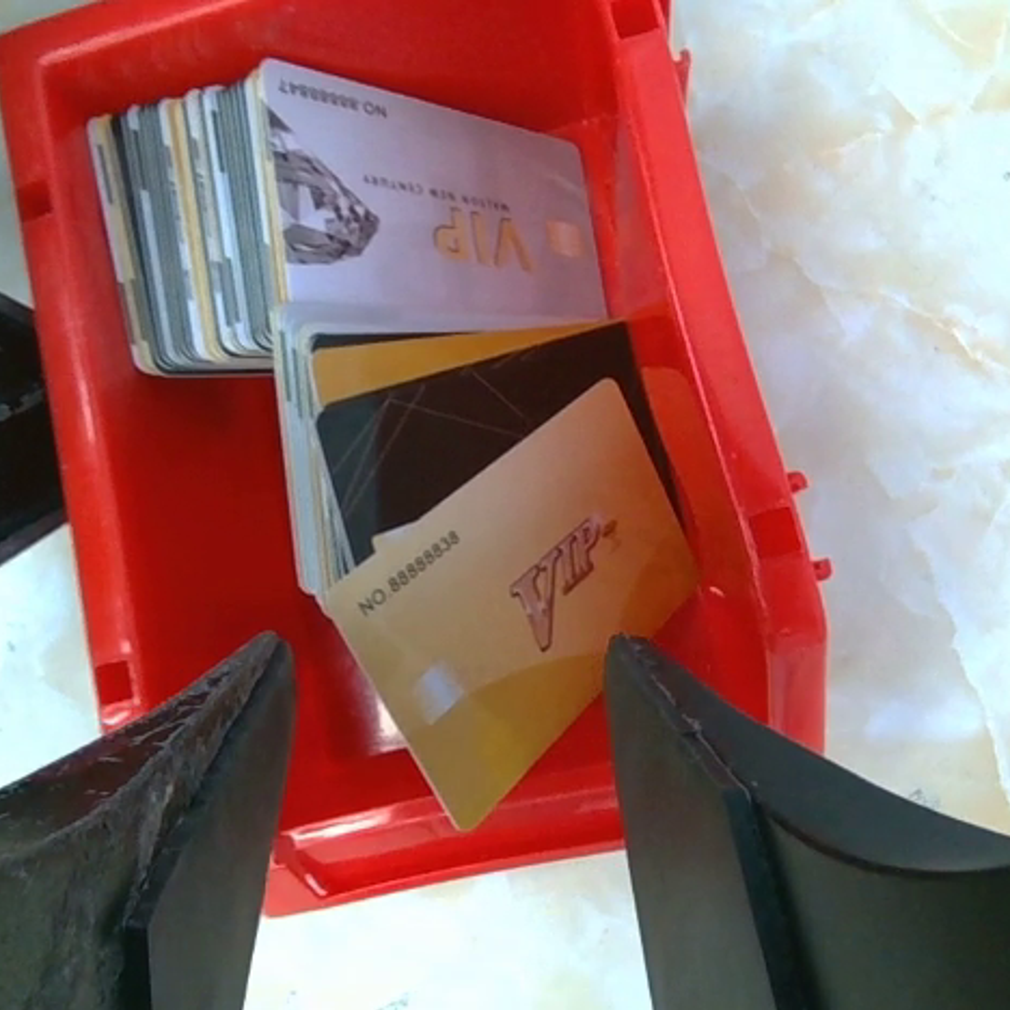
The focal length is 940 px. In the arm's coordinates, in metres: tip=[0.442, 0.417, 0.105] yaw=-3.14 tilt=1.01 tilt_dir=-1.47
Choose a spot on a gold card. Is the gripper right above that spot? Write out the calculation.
Gold card: pixel (542, 566)
Spot straight below the gripper: (470, 652)
Offset right in the image ≈ 0.012 m
Offset up in the image ≈ 0.017 m
Image right, in the arm's axes = (cos(yaw), sin(yaw)) = (cos(-3.14), sin(-3.14)) = (-1.000, -0.002)
Image up, in the arm's axes = (-sin(yaw), cos(yaw)) = (0.002, -1.000)
Move = offset right · image right + offset up · image up = 0.012 · (-1.000, -0.002) + 0.017 · (0.002, -1.000) = (-0.012, -0.017) m
Target = tip + move = (0.442, 0.417) + (-0.012, -0.017) = (0.430, 0.400) m
Length of the move = √((-0.012)² + (-0.017)²) = 0.021 m
Lined up (within 0.02 m)? 0.021 ≥ 0.02, so no
